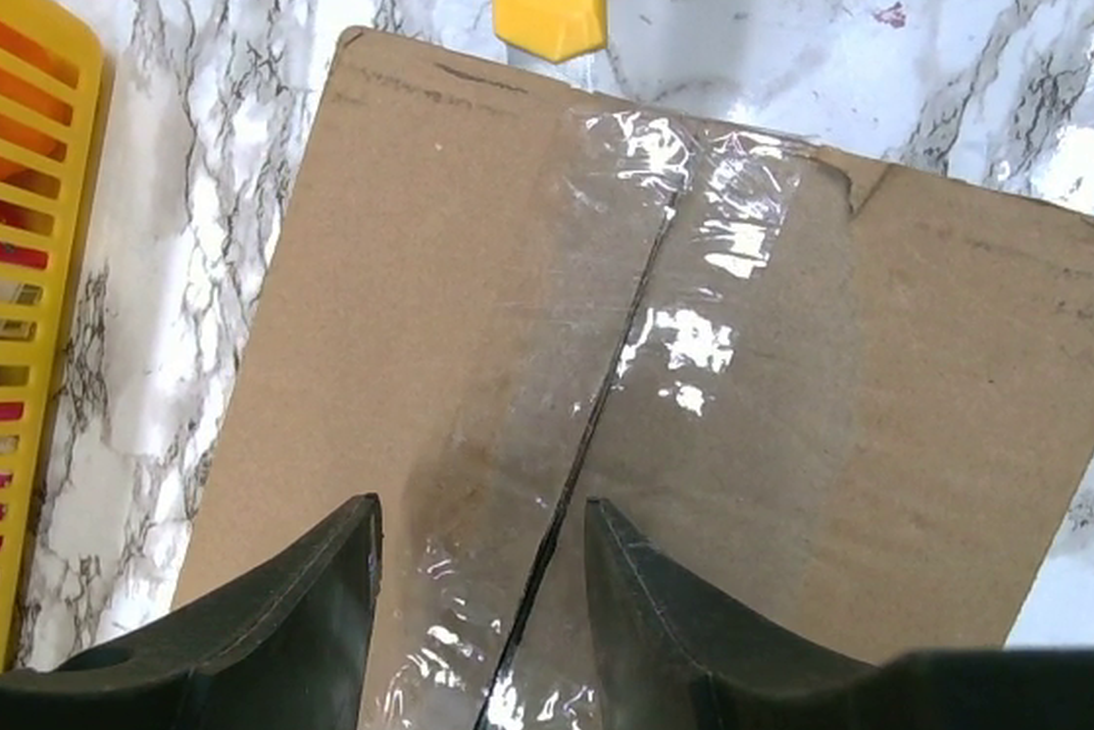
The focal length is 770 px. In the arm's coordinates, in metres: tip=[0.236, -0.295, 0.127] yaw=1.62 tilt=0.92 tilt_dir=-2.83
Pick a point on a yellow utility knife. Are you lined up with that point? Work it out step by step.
Yellow utility knife: at (549, 2)
Where the gripper would land if lowered vertically: (488, 513)
Offset right in the picture ≈ 0.015 m
Offset up in the picture ≈ 0.096 m
Picture right, in the arm's axes = (cos(yaw), sin(yaw)) = (cos(1.62), sin(1.62)) = (-0.049, 0.999)
Picture up, in the arm's axes = (-sin(yaw), cos(yaw)) = (-0.999, -0.049)
Move = offset right · picture right + offset up · picture up = 0.015 · (-0.049, 0.999) + 0.096 · (-0.999, -0.049) = (-0.097, 0.010) m
New position = tip + move = (0.236, -0.295) + (-0.097, 0.010) = (0.139, -0.285) m
Length of the move = √((-0.097)² + 0.010²) = 0.098 m
Lined up (within 0.02 m)? 0.098 ≥ 0.02, so no
